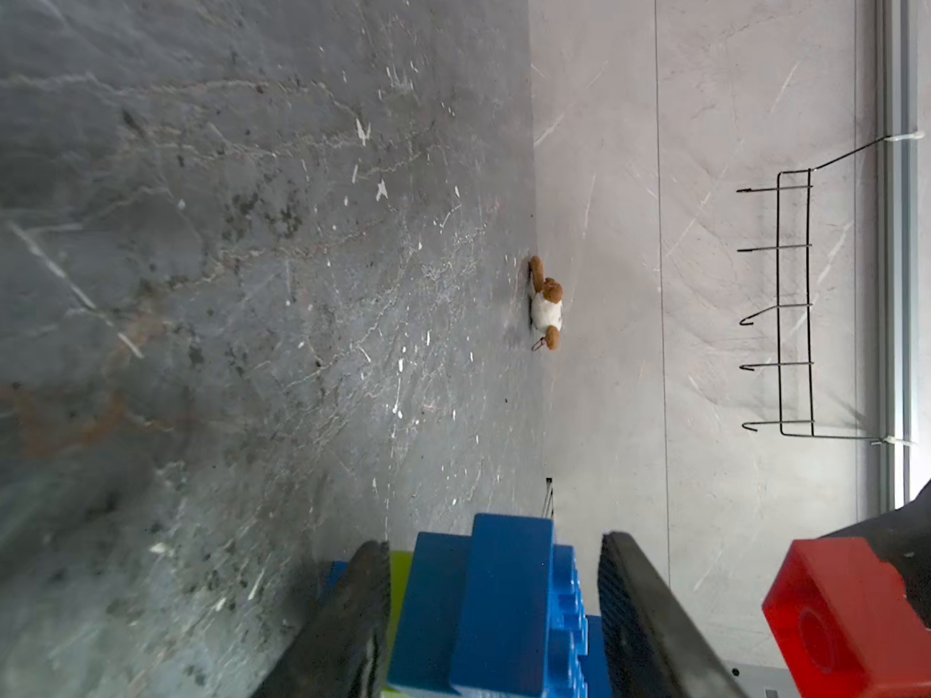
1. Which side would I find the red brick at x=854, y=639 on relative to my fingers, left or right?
Right.
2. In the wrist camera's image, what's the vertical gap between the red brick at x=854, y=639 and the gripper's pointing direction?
2.1 cm down.
